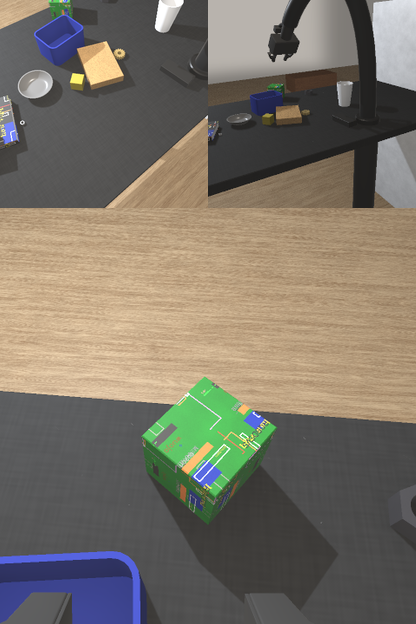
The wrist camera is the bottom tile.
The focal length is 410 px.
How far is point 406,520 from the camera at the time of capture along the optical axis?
0.32m

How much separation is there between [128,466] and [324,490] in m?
0.16

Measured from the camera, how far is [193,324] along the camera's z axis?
4.923 ft

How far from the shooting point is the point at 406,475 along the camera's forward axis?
0.36 meters

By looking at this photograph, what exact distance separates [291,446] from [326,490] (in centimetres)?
4.6

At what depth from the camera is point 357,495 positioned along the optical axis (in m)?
0.35

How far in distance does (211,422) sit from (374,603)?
17.5cm

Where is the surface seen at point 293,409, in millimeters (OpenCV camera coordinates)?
(270, -21, 1345)

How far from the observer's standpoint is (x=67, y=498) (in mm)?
324

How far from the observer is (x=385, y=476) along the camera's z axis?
0.36 meters

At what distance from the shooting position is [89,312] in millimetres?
1497

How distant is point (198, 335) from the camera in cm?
147.5

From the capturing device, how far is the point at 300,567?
0.31m

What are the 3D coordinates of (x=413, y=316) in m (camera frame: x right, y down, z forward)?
(0.753, -0.370, 1.592)

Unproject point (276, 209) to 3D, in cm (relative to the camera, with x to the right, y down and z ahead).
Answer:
(30.2, -93.4, 188.2)
